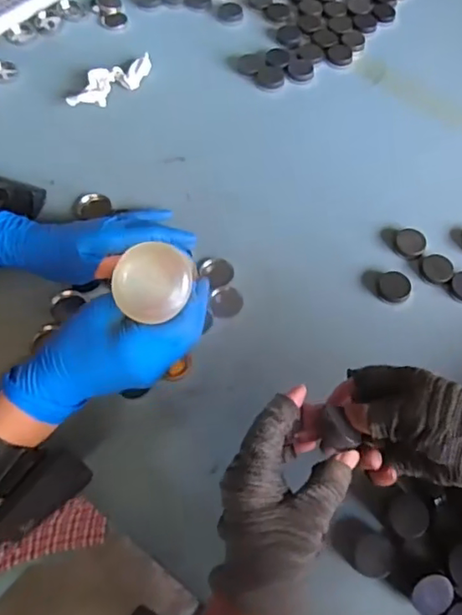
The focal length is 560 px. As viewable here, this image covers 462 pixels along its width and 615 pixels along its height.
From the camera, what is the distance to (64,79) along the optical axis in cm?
71.5

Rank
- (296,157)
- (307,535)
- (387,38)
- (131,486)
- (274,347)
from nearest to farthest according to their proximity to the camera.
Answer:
1. (307,535)
2. (131,486)
3. (274,347)
4. (296,157)
5. (387,38)

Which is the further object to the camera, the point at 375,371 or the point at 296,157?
the point at 296,157

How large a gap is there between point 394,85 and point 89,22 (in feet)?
1.371

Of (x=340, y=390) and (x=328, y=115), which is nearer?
(x=340, y=390)

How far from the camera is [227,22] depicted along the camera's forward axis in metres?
0.745

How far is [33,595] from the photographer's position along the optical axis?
1.052 metres

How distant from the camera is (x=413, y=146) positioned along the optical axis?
25.11 inches

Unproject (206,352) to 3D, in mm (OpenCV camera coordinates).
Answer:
(-22, 42, 543)

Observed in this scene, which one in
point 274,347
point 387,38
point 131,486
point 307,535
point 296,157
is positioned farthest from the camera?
point 387,38

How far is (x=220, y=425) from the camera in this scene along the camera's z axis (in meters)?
0.510

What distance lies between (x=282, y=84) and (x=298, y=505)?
53.1 cm

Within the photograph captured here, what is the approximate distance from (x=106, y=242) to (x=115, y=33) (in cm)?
37.2

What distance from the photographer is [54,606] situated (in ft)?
3.497

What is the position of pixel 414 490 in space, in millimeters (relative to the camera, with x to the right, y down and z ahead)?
(154, 152, 460)

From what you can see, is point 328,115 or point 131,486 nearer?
point 131,486

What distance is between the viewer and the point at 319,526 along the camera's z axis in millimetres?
354

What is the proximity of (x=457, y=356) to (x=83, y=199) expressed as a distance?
0.425 m

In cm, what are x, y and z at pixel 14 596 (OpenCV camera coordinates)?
(-36.7, 49.8, 105.1)

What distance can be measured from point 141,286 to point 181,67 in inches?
16.68

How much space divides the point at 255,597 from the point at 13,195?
1.433 ft

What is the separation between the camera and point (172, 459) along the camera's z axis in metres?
0.491

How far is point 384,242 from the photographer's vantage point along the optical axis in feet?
1.934
